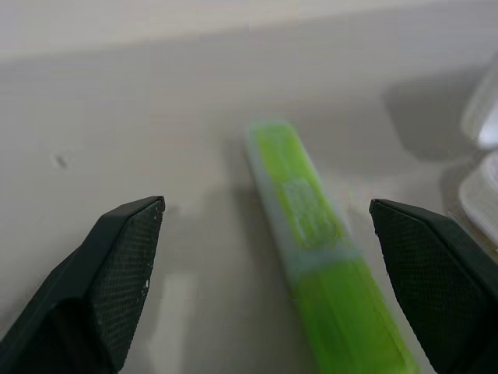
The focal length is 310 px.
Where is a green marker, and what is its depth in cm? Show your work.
Location: (311, 257)
Edge pixels: (286, 273), (351, 241)
Size in the image = √((351 - 286)² + (273 - 241)²) = 72 px
True size ≈ 2.5 cm
Distance = focal length × true size / size in the image = 310 × 2.5 / 72 = 10.8 cm
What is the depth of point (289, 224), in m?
0.110
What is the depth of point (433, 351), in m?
0.069
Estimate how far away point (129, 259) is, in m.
0.073
